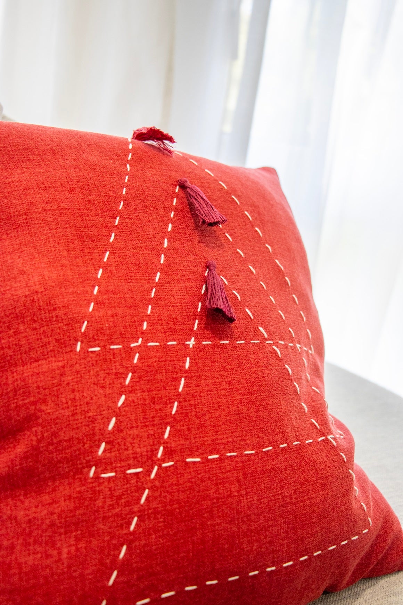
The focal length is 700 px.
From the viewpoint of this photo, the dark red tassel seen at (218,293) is 46.8 centimeters away.
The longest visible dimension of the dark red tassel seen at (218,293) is 4.3 centimeters.
